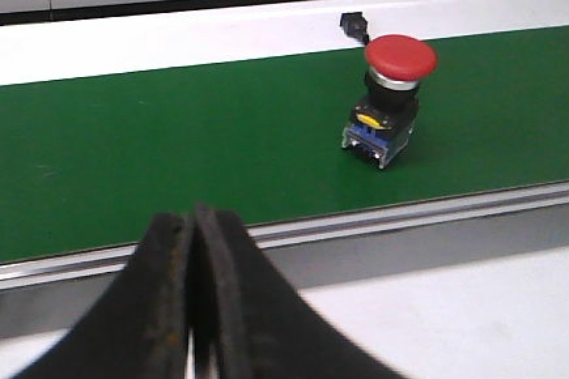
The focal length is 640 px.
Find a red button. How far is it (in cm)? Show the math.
Pixel: (402, 58)
Endpoints: (366, 57), (436, 57)
Apparent size = 436 - 366 = 70 px
True size: about 3.7 cm
Depth = focal length * true size / apparent size = 640 * 3.7 / 70 = 33.8 cm
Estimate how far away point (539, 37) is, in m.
0.497
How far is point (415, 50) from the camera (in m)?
0.356
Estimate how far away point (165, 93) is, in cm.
44.3
